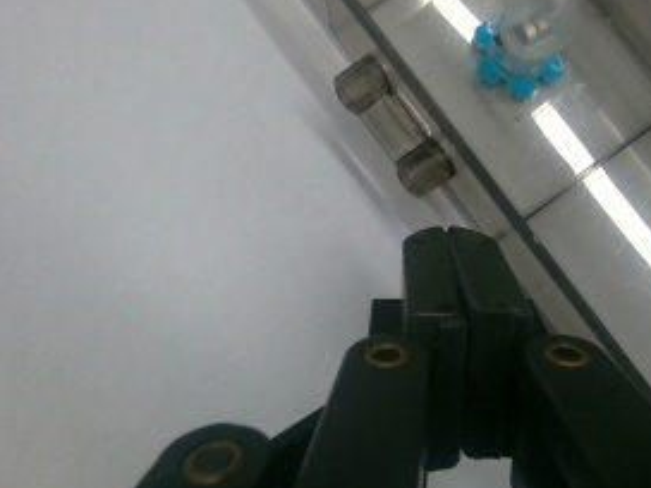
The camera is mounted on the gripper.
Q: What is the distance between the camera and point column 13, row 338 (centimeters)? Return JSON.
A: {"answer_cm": 13.6}
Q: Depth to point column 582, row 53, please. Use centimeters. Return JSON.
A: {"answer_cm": 13.7}
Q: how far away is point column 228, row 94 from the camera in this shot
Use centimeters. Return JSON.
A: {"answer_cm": 14.2}
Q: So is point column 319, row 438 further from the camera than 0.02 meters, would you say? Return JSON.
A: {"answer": true}
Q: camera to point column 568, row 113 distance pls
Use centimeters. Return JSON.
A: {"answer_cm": 13.6}
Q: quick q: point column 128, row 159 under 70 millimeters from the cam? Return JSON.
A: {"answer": false}
